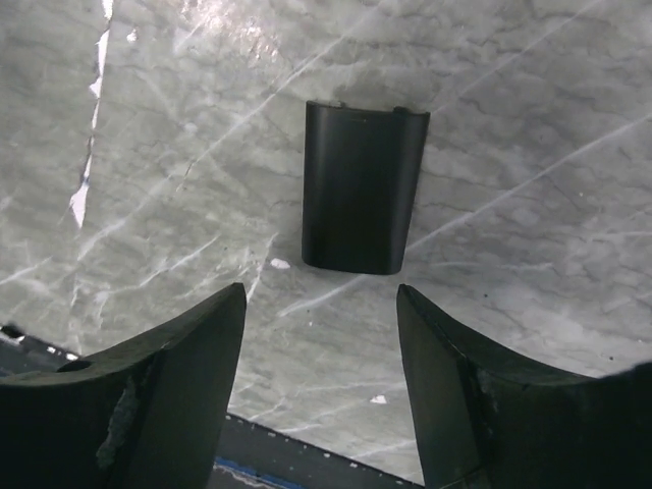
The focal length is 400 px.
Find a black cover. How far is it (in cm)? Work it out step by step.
Location: (363, 153)
Edge pixels: (304, 185), (415, 193)
Apparent size = √((415 - 304)² + (193 - 185)²) = 111 px
Real size ≈ 3.9 cm
Distance from the camera = focal length × real size / apparent size = 400 × 3.9 / 111 = 14.1 cm
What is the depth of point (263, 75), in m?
0.126
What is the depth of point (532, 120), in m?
0.125
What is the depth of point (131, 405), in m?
0.067
